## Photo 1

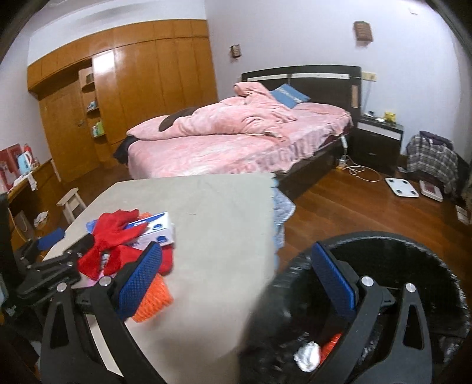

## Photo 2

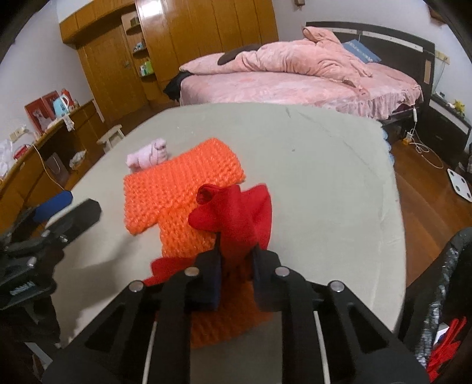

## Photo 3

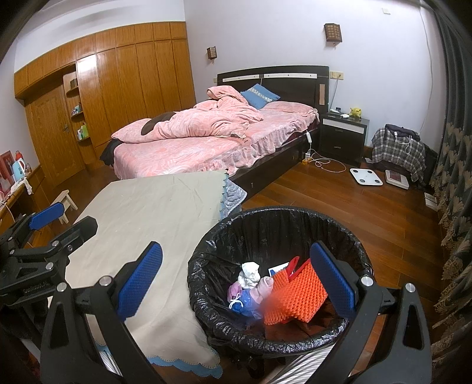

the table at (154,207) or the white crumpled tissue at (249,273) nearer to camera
The white crumpled tissue.
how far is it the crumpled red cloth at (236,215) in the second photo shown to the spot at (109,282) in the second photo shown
0.16 meters.
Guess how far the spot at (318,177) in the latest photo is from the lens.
1.48 meters.
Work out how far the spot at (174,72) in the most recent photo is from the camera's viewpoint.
2.87 meters.
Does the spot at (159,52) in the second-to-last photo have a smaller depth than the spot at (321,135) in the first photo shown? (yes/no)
No.
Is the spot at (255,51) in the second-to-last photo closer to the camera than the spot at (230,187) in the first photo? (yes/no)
No.
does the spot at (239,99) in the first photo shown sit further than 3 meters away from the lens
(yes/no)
No.
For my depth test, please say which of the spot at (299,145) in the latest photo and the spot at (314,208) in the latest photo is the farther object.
The spot at (299,145) in the latest photo.
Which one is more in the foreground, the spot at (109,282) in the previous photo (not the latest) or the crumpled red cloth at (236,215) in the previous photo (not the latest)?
The crumpled red cloth at (236,215) in the previous photo (not the latest).
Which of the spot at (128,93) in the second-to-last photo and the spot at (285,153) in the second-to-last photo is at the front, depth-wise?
The spot at (285,153) in the second-to-last photo.
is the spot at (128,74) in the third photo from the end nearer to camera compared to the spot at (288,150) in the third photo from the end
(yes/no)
No.
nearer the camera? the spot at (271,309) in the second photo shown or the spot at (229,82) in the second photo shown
The spot at (271,309) in the second photo shown.
